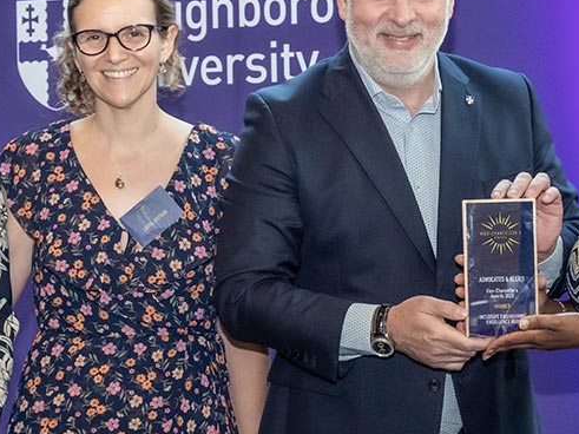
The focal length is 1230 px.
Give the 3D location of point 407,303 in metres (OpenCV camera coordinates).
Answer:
(0.22, 0.16, 2.29)

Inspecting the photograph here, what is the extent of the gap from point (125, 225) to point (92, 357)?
0.29 meters

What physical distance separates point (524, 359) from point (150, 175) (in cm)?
91

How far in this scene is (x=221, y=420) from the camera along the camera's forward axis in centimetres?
271

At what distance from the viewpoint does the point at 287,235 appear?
8.08 feet

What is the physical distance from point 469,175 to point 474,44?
1037 mm

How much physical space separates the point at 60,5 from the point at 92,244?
1.36 meters

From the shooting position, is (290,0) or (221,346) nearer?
(221,346)

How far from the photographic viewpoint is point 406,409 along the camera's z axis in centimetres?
242

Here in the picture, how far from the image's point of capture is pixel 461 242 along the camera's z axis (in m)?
2.42

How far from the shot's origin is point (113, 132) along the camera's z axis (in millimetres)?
2798

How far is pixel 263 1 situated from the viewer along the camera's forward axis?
357 cm

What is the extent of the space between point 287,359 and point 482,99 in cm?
68

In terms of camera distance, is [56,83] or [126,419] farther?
[56,83]

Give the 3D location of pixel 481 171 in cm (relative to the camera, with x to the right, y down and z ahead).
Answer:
(39, -9, 248)

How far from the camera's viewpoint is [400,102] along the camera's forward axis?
2.53 m

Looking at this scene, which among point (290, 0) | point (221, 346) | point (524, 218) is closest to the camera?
point (524, 218)

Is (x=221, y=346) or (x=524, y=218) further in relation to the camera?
(x=221, y=346)

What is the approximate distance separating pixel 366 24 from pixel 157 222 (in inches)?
24.3

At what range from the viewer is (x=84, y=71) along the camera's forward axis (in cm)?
276

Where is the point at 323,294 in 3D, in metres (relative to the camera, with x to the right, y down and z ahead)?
(0.07, 0.15, 2.43)

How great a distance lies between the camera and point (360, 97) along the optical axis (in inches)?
98.5

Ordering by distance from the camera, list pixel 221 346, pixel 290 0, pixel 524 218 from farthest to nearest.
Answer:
1. pixel 290 0
2. pixel 221 346
3. pixel 524 218
